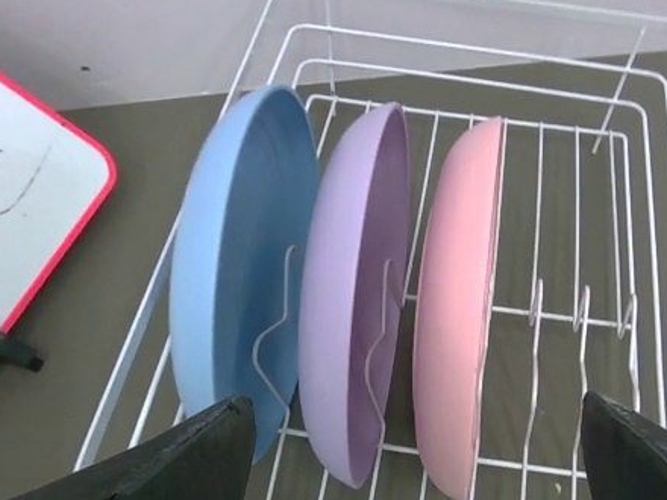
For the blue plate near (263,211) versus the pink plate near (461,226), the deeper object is the blue plate.
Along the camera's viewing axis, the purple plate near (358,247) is 23.2 cm out.
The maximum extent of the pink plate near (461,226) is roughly 16.1 cm.
